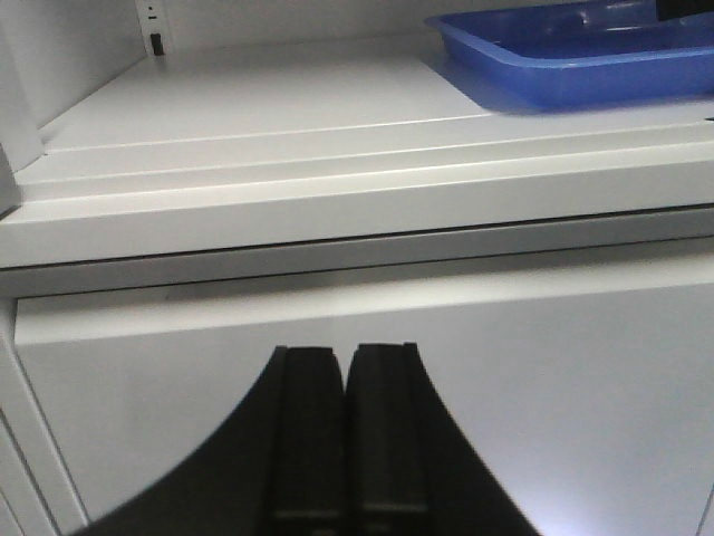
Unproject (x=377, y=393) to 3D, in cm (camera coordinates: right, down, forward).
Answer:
(0.5, 2.6, 9.6)

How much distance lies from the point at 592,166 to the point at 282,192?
15.4cm

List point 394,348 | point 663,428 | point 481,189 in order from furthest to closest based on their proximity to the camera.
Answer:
point 663,428 > point 481,189 > point 394,348

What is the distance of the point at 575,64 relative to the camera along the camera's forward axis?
0.303 metres

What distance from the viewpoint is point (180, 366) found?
0.313 meters

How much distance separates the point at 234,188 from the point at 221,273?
4.5 cm

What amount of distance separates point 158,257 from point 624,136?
0.248 m

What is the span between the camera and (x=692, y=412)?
1.123ft

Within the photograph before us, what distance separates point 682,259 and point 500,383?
0.120 m

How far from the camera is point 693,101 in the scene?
328mm

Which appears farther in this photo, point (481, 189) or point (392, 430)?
point (481, 189)

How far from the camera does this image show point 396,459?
80 millimetres

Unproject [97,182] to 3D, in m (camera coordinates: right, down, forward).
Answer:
(-0.129, -0.032, 0.287)

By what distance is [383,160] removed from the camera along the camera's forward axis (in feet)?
0.948

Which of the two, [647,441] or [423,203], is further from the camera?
[647,441]

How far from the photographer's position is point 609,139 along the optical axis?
28.9 centimetres

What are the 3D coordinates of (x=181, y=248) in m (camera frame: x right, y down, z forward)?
(-0.084, 0.003, 0.279)

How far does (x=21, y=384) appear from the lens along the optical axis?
1.034 ft

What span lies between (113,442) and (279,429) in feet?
0.979

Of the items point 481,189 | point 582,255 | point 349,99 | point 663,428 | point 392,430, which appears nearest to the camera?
point 392,430

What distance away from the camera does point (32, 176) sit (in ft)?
0.974

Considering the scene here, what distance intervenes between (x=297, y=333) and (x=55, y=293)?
0.129 m

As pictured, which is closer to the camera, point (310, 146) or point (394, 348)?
point (394, 348)
